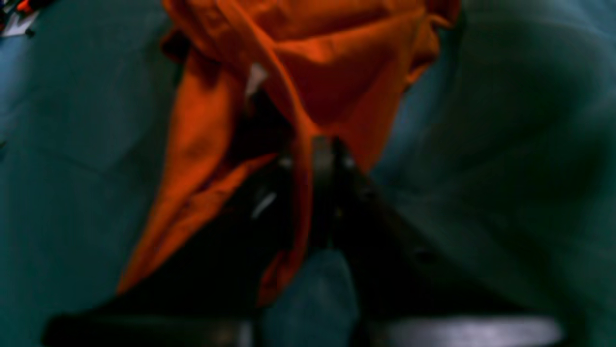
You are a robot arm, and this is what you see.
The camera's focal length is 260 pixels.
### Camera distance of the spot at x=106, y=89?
Along the camera's viewing axis, the spot at x=106, y=89 is 228 mm out.

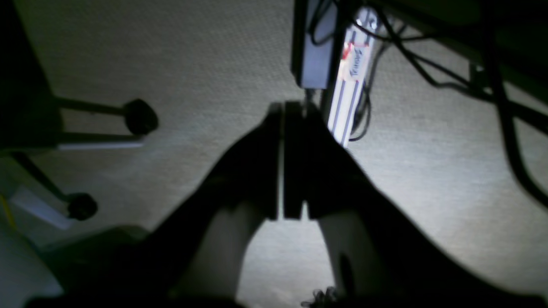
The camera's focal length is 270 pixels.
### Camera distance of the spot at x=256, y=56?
Along the camera's viewing axis, the spot at x=256, y=56 is 691 mm out.

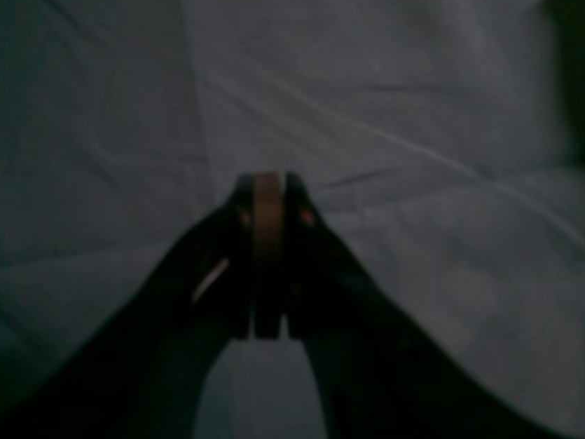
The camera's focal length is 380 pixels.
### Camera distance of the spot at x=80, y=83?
Along the camera's viewing axis, the spot at x=80, y=83 is 200 mm out.

